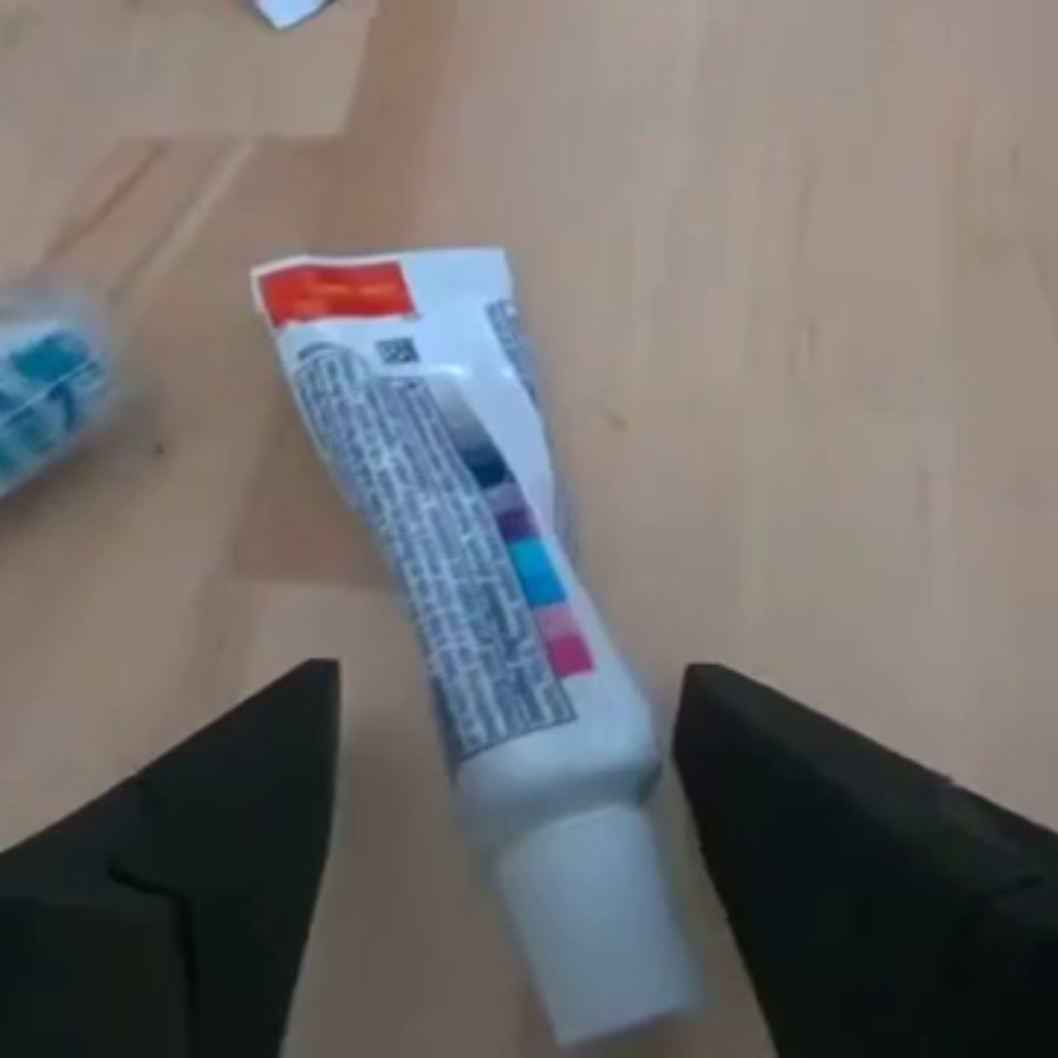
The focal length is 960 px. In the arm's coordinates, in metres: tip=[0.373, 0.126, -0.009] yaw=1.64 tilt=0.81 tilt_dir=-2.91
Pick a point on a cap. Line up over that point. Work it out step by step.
Cap: at (583, 886)
Where the gripper would land: (533, 693)
Error right in the picture ~ 0.006 m
Error up in the picture ~ -0.021 m
Picture right, in the arm's axes = (cos(yaw), sin(yaw)) = (cos(1.64), sin(1.64)) = (-0.069, 0.998)
Picture up, in the arm's axes = (-sin(yaw), cos(yaw)) = (-0.998, -0.069)
Move = error right * picture right + error up * picture up = 0.006 * (-0.069, 0.998) + (-0.021) * (-0.998, -0.069) = (0.021, 0.007) m
Goal = tip + move = (0.373, 0.126) + (0.021, 0.007) = (0.394, 0.133) m
Length of the move = sqrt(0.021**2 + 0.007**2) = 0.022 m
Lined up already (within 0.02 m)? 0.022 >= 0.02, so no
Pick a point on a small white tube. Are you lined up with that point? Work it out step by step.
Small white tube: at (407, 365)
Where the gripper would land: (533, 693)
Error right in the picture ~ -0.014 m
Error up in the picture ~ 0.042 m
Picture right, in the arm's axes = (cos(yaw), sin(yaw)) = (cos(1.64), sin(1.64)) = (-0.069, 0.998)
Picture up, in the arm's axes = (-sin(yaw), cos(yaw)) = (-0.998, -0.069)
Move = error right * picture right + error up * picture up = -0.014 * (-0.069, 0.998) + 0.042 * (-0.998, -0.069) = (-0.041, -0.017) m
Goal = tip + move = (0.373, 0.126) + (-0.041, -0.017) = (0.332, 0.109) m
Length of the move = sqrt((-0.041)**2 + (-0.017)**2) = 0.044 m
Lined up (within 0.02 m)? 0.044 >= 0.02, so no
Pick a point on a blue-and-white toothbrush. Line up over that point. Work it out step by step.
Blue-and-white toothbrush: at (10, 398)
Where the gripper would land: (533, 693)
Error right in the picture ~ -0.069 m
Error up in the picture ~ 0.043 m
Picture right, in the arm's axes = (cos(yaw), sin(yaw)) = (cos(1.64), sin(1.64)) = (-0.069, 0.998)
Picture up, in the arm's axes = (-sin(yaw), cos(yaw)) = (-0.998, -0.069)
Move = error right * picture right + error up * picture up = -0.069 * (-0.069, 0.998) + 0.043 * (-0.998, -0.069) = (-0.038, -0.072) m
Goal = tip + move = (0.373, 0.126) + (-0.038, -0.072) = (0.335, 0.054) m
Length of the move = sqrt((-0.038)**2 + (-0.072)**2) = 0.081 m
Lined up already (within 0.02 m)? 0.081 >= 0.02, so no
